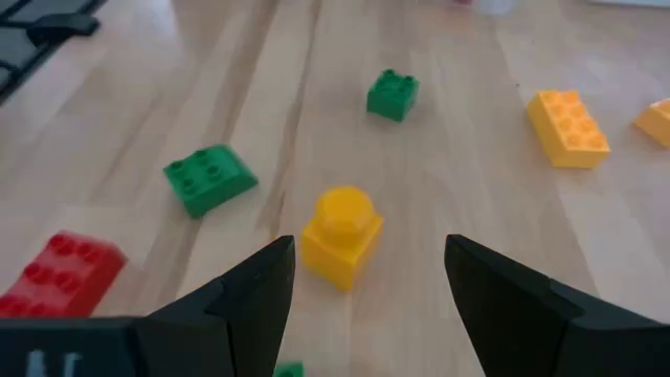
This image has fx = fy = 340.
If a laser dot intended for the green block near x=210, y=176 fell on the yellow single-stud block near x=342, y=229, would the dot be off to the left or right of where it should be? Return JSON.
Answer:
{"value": "right"}
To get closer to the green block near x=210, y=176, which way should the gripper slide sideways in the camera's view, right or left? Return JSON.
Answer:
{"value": "left"}
